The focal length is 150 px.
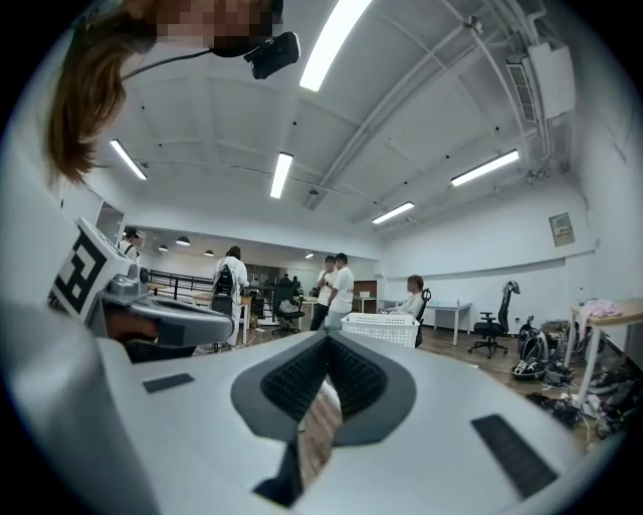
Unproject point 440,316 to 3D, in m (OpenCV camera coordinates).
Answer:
(3.062, 1.647, 3.329)

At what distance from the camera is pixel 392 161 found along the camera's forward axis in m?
2.60

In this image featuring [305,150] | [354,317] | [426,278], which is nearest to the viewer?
[354,317]

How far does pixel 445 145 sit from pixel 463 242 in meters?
2.29

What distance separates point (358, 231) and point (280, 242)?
2.71 m

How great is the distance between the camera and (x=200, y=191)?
127.10 inches

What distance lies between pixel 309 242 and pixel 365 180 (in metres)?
2.27

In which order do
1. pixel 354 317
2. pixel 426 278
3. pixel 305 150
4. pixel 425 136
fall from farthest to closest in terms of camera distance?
pixel 426 278 → pixel 305 150 → pixel 425 136 → pixel 354 317

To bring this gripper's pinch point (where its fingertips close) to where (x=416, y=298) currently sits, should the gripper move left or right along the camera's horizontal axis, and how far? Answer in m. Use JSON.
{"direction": "right", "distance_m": 1.285}

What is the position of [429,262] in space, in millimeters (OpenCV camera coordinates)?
(2897, 204, 3769)

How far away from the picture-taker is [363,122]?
6.199ft

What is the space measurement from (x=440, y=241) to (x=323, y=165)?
3.54 meters

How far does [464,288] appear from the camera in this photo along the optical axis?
9.267ft

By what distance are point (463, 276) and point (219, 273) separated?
4952 millimetres

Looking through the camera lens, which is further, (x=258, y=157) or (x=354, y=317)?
(x=258, y=157)

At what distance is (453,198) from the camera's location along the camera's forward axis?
9.602 ft

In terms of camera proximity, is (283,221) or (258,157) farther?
(283,221)

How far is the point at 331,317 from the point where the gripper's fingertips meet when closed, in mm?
2209

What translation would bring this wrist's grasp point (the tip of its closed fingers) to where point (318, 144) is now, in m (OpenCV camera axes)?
(-0.124, -2.120, 2.368)

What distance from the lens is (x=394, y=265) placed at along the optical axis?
4940mm

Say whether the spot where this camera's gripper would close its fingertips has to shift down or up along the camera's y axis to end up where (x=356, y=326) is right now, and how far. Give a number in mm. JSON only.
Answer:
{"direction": "down", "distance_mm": 266}

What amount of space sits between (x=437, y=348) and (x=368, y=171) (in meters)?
3.85

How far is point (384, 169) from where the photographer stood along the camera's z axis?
286.3 centimetres

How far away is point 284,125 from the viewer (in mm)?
2085

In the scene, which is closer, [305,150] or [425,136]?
[425,136]

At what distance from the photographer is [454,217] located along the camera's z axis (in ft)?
10.32

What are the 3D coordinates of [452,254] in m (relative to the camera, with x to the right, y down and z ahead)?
(3.190, 0.006, 3.176)
